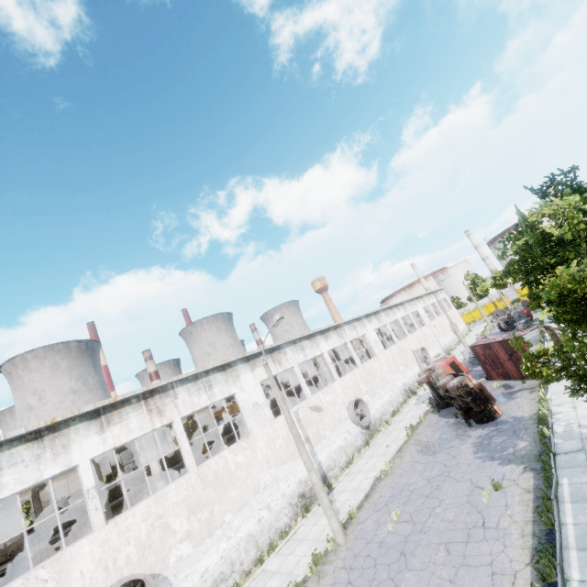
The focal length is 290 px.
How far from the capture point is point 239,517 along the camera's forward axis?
15008 mm

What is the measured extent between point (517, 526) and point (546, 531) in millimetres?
825

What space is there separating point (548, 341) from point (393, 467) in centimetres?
2094

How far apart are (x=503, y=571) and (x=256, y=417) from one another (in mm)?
13017

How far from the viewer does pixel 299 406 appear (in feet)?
69.0

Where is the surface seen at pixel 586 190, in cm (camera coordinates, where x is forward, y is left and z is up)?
(747, -746, 263)

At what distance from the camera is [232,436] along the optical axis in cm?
3328

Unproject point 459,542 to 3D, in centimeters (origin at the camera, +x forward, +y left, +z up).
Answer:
(1009, -572, -856)

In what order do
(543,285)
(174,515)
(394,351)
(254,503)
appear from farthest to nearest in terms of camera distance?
(394,351), (254,503), (174,515), (543,285)

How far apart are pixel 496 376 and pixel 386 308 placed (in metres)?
16.1

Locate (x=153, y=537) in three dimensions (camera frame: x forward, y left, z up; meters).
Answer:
(12.48, 5.95, -10.35)

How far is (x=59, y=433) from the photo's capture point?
1212cm

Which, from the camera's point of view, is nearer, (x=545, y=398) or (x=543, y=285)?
(x=543, y=285)

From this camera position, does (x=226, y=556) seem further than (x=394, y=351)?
No

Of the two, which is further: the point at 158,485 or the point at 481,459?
the point at 158,485

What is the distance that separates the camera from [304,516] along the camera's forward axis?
16.5 meters

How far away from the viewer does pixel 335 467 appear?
20484 millimetres

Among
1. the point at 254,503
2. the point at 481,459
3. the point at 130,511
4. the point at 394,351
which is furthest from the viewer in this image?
the point at 394,351

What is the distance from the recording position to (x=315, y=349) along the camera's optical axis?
993 inches

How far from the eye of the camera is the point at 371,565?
36.0 feet

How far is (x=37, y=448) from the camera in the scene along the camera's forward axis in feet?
37.8

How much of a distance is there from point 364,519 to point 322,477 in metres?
5.80

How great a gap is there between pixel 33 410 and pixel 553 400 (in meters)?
106
